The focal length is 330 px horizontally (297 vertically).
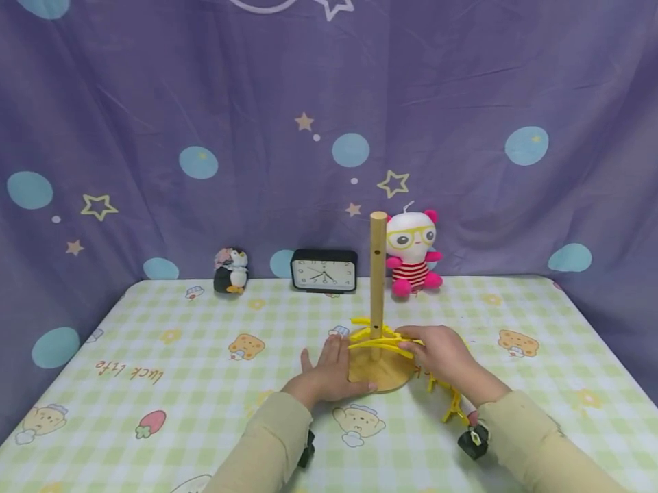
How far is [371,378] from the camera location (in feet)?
1.805

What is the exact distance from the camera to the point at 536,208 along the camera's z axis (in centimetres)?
63.7

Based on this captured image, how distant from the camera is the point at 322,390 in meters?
0.460

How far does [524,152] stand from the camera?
22.85 inches

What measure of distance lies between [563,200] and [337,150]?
1.426 ft

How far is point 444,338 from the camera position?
46.2cm

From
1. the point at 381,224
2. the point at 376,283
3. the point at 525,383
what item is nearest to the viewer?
the point at 381,224

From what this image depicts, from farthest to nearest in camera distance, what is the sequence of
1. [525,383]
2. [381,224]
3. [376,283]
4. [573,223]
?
1. [573,223]
2. [525,383]
3. [376,283]
4. [381,224]

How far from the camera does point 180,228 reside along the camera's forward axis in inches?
29.23

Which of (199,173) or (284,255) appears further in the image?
(284,255)

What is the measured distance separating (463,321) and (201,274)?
24.30 inches

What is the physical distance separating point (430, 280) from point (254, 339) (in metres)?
0.389

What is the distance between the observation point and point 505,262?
29.08 inches

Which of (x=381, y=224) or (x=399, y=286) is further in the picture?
(x=399, y=286)

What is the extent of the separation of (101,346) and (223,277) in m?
0.273

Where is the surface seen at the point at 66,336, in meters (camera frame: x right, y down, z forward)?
(-0.505, 0.192, 0.624)

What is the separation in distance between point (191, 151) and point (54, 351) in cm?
47.8

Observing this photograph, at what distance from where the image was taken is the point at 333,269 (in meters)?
0.715

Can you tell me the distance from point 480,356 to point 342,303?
282 millimetres

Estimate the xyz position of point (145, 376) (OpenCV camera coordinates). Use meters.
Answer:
(-0.331, 0.260, 0.587)

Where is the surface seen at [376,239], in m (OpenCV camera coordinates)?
(0.057, -0.010, 0.398)

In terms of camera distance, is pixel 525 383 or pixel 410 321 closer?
pixel 525 383

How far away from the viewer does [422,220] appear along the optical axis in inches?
26.50
